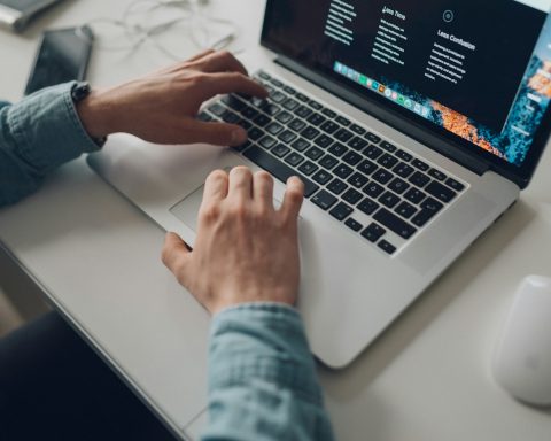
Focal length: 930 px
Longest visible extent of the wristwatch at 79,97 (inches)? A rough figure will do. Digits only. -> 3
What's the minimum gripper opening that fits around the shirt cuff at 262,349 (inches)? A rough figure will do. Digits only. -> 3
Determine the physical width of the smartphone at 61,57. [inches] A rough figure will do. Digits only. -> 3
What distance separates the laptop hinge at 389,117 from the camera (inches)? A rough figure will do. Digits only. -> 38
